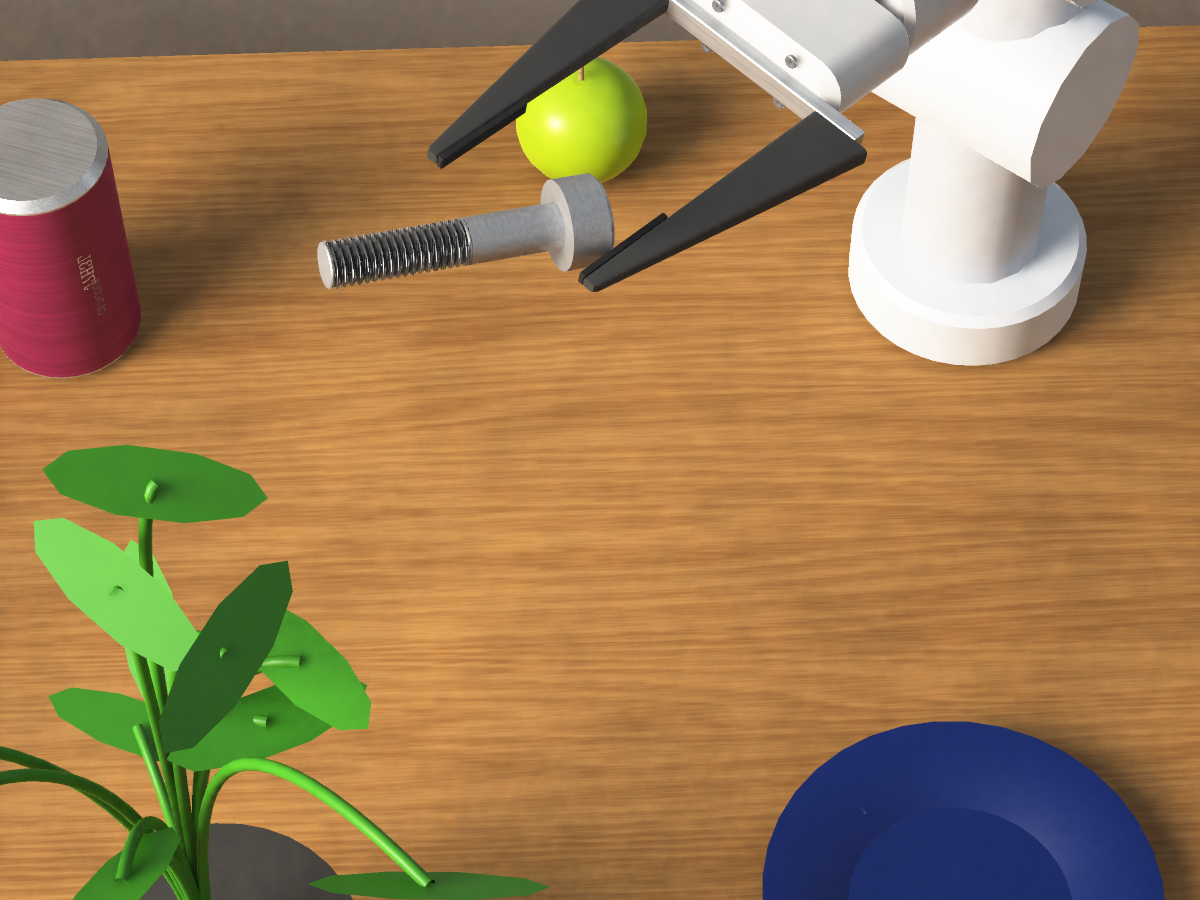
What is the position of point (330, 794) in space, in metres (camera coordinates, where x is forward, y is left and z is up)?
(0.844, 0.076, -0.097)

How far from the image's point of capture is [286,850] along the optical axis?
1107 mm

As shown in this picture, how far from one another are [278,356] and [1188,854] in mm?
462

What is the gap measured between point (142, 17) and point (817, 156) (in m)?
0.837

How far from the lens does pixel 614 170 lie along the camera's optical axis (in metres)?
1.401

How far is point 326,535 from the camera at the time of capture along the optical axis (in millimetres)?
1308

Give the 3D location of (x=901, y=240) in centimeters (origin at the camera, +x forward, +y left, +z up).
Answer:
(136.0, -13.7, 9.5)

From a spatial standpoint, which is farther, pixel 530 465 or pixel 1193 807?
pixel 530 465

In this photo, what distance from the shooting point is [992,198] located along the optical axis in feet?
4.260

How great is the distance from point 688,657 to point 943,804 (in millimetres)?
126

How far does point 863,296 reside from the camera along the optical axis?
1367 millimetres

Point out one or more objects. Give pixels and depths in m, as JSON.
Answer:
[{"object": "bolt", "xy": [482, 238], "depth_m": 0.962}]

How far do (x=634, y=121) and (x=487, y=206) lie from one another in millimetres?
82

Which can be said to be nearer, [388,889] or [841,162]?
[388,889]

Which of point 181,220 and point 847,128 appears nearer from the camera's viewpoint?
point 847,128

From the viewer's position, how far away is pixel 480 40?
178.6 centimetres

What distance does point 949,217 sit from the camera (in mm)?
1315

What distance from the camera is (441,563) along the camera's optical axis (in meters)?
1.299
